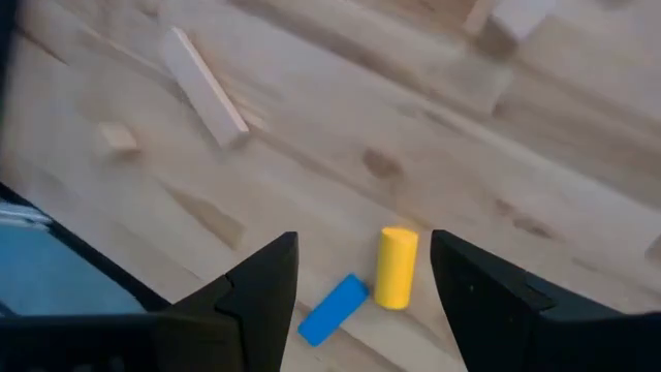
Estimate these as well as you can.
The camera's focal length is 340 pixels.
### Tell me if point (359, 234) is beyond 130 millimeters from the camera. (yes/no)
yes

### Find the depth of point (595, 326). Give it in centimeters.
around 4.7 centimeters

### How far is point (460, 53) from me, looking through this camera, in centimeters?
around 25.6 centimeters

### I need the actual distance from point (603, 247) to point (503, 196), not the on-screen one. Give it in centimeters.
around 7.8 centimeters

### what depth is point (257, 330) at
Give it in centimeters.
around 6.8 centimeters

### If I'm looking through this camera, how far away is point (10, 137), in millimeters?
around 418 millimeters

